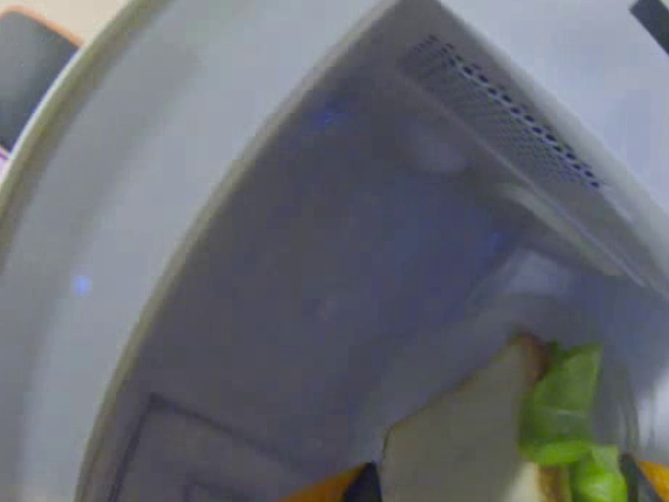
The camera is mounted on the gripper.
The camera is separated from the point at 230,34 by 2.7 in.
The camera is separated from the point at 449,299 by 10.5 in.
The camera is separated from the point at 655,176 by 3.0 in.
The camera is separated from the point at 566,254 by 7.7 in.
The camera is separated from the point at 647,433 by 5.0 in.
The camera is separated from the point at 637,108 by 2.8 in.
